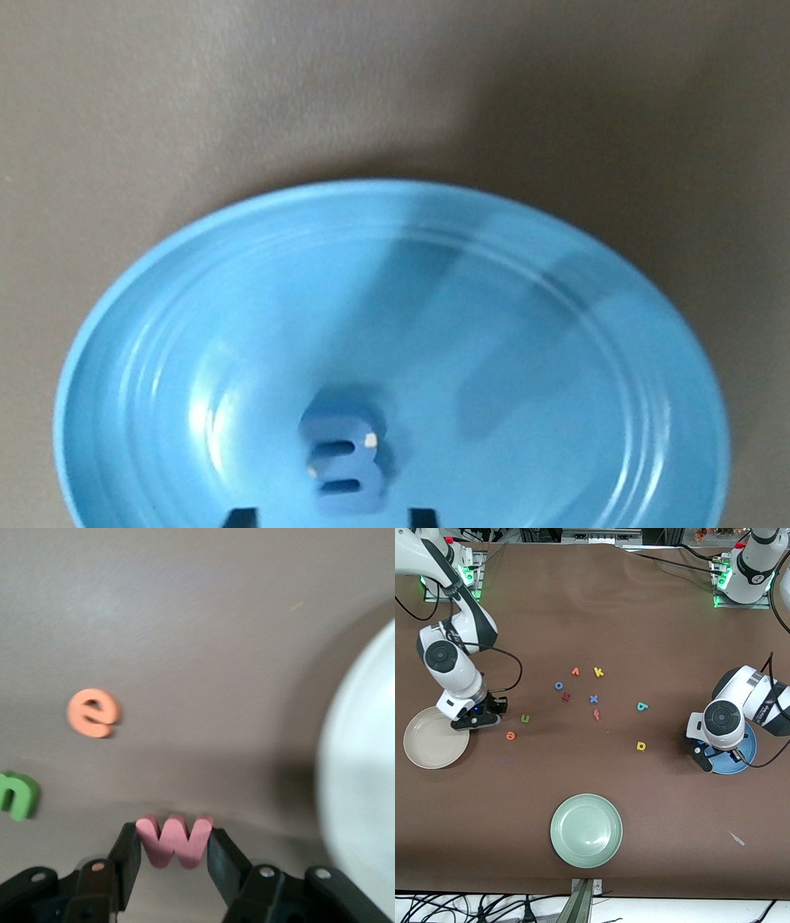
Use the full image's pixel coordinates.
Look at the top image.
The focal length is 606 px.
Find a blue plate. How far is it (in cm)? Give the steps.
Location: (118, 323)
Opposite edges: (64, 491), (706, 359)
Apparent span = √((706 − 64)² + (491 − 359)²) = 655 px
True span ≈ 18.6 cm
Distance = focal length × true span / apparent span = 606 × 18.6 / 655 = 17.2 cm
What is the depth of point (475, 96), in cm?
15.4
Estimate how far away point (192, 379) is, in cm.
18.7
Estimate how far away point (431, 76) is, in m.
0.15
